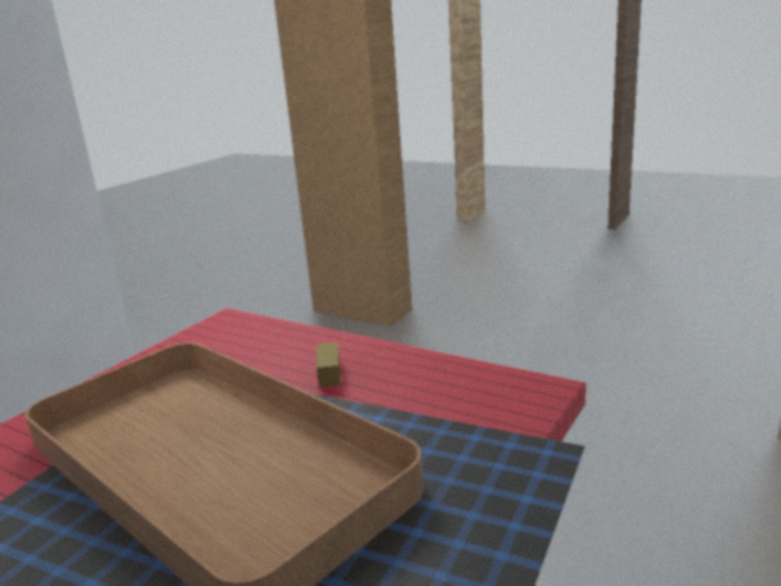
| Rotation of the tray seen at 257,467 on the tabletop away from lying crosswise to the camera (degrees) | 43 degrees |
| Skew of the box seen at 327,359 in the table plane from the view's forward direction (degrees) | 3 degrees |
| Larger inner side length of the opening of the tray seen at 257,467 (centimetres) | 36 centimeters |
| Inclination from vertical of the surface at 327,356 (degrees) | 90 degrees |
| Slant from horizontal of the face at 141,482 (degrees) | 0 degrees |
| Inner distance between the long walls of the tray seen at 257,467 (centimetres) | 19 centimeters |
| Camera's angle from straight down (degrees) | 68 degrees |
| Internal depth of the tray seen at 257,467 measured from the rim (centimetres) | 3 centimeters |
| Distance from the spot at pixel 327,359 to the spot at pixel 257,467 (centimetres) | 17 centimeters |
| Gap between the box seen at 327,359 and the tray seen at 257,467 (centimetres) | 5 centimeters |
